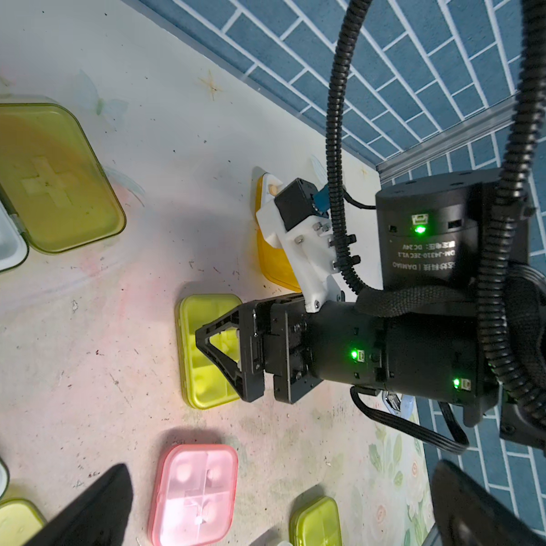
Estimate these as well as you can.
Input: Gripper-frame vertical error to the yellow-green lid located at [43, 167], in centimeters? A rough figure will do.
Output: 6 centimeters up.
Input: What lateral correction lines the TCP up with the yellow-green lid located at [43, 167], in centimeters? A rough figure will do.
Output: 18 centimeters to the left.
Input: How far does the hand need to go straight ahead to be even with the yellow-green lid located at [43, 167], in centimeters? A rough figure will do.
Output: Approx. 18 centimeters.
